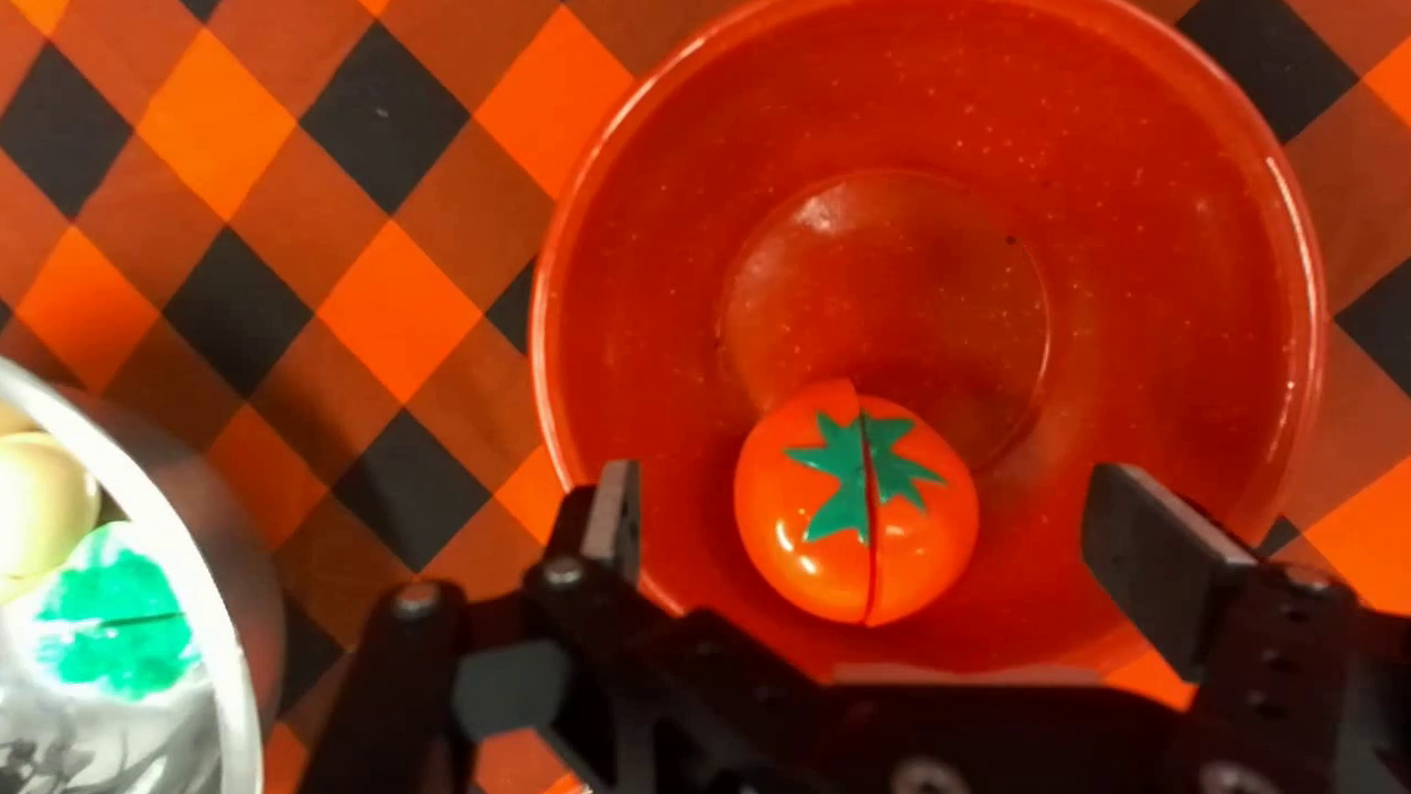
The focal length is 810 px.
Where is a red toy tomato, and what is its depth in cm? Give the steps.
Location: (816, 551)
Edge pixels: (762, 417), (939, 595)
Apparent size = √((939 − 762)² + (595 − 417)²) = 251 px
Physical size ≈ 6.0 cm
Depth = focal length × physical size ÷ apparent size = 810 × 6.0 ÷ 251 = 19.4 cm
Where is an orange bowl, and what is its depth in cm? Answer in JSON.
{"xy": [915, 100], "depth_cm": 19.8}
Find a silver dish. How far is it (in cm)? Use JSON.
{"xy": [225, 663], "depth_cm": 19.2}
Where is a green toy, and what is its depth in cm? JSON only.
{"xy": [117, 651], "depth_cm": 23.7}
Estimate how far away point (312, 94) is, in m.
0.24
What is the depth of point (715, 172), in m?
0.21
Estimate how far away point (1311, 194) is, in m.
0.20
